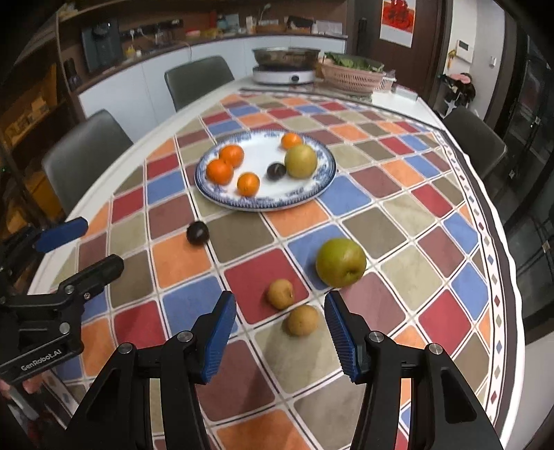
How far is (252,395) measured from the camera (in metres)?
0.15

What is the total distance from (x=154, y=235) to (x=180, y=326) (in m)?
0.13

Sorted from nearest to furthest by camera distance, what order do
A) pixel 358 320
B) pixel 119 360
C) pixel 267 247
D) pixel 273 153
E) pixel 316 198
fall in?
pixel 119 360, pixel 358 320, pixel 267 247, pixel 316 198, pixel 273 153

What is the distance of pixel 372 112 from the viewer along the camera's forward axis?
0.49 meters

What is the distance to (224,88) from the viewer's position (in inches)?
25.43

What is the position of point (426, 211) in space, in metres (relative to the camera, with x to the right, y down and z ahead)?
(0.225, -0.042, 0.271)

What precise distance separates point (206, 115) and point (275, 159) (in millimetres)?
312

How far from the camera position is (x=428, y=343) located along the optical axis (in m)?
0.17

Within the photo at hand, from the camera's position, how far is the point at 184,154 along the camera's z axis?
361 mm

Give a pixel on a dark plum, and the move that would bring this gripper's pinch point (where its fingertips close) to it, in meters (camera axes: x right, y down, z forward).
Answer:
[197, 233], offset (-0.092, -0.043, 0.094)

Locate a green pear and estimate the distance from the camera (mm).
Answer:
(341, 262), 179 mm

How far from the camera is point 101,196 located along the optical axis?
0.31 meters

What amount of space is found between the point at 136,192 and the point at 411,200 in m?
0.45

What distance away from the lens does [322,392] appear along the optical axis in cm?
14.9

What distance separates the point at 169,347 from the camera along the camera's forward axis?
6.8 centimetres

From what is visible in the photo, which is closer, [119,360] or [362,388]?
[119,360]

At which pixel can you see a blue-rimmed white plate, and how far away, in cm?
(325,173), 29.3 cm

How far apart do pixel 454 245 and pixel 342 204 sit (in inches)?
7.22

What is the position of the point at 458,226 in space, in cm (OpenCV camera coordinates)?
(28.7, -1.9, 25.4)

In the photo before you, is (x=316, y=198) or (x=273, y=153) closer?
(x=316, y=198)
